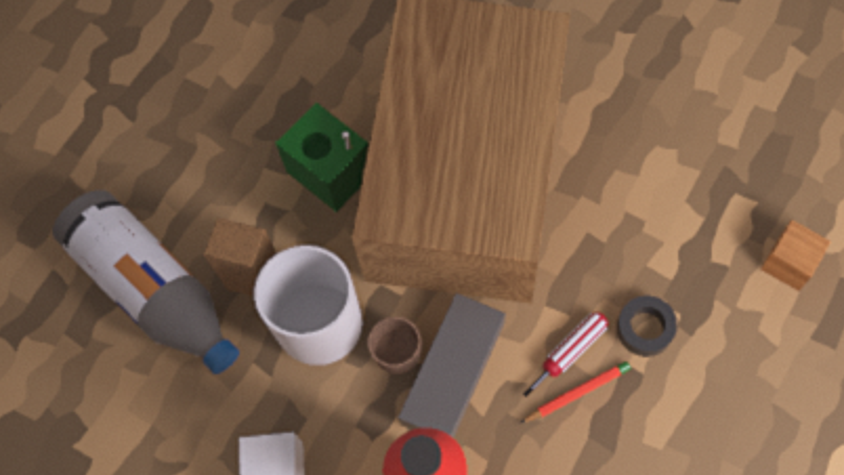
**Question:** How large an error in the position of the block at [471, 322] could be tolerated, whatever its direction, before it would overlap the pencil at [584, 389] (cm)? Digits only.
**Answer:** 5.0

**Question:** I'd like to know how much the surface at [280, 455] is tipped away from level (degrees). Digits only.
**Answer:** 0

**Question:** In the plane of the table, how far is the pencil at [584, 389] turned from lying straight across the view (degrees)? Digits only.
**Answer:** 27

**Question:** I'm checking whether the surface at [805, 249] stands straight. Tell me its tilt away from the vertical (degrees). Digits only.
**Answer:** 90

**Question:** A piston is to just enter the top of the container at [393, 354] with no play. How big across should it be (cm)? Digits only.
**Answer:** 4.3

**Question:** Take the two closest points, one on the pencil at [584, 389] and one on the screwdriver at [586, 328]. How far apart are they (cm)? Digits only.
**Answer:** 1.4

